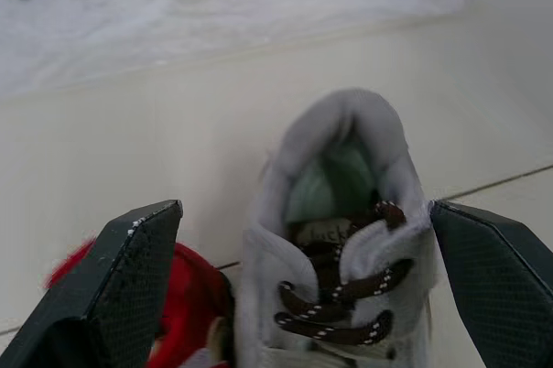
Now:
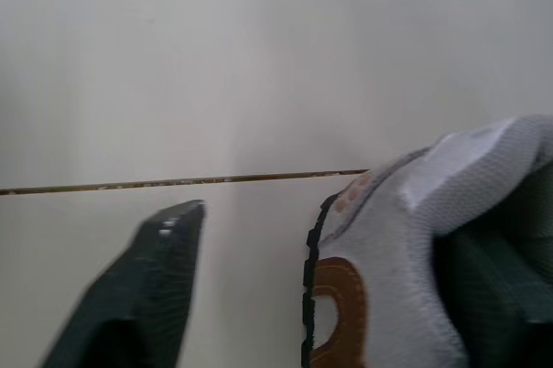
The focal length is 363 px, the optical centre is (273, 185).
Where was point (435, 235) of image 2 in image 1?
on the gripper
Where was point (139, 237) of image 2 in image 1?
on the gripper
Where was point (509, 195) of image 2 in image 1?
on the gripper
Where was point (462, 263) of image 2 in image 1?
on the gripper
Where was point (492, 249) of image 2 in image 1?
on the gripper
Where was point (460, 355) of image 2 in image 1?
on the gripper
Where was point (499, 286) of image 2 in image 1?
on the gripper
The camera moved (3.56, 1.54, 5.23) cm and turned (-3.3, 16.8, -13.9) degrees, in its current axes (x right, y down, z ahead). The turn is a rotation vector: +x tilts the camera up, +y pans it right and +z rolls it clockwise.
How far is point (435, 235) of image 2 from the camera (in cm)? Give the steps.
Same point in image 1: it moves with the camera, so can't triangulate
Depth by eye ~ 6.9 cm
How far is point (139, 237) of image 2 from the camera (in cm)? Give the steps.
Same point in image 1: it moves with the camera, so can't triangulate
Depth by eye ~ 7.6 cm
